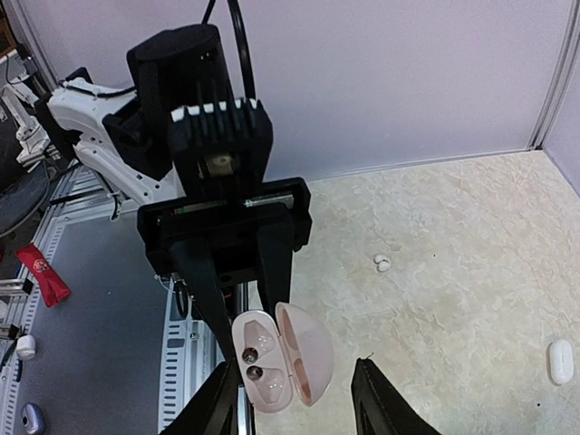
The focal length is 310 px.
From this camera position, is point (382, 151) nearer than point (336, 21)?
No

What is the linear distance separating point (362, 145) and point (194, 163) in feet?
1.78

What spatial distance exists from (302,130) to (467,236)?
35.1 centimetres

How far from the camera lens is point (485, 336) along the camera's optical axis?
352mm

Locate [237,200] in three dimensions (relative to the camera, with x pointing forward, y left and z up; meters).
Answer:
(0.166, 0.029, 0.008)

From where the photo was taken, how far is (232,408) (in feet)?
0.28

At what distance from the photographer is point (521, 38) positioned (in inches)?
16.27

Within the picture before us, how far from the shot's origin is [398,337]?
378mm

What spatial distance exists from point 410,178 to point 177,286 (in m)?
0.46

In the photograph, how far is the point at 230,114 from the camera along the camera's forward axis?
0.311 feet

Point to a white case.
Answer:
[561, 361]

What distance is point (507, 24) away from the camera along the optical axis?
395 mm

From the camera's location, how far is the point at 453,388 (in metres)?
0.32

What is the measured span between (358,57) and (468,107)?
270mm

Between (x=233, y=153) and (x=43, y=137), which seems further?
(x=43, y=137)

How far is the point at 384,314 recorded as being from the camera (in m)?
0.40

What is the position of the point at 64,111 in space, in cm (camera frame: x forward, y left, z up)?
(29.7, 28.1, 13.1)

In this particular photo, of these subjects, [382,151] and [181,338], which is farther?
[382,151]
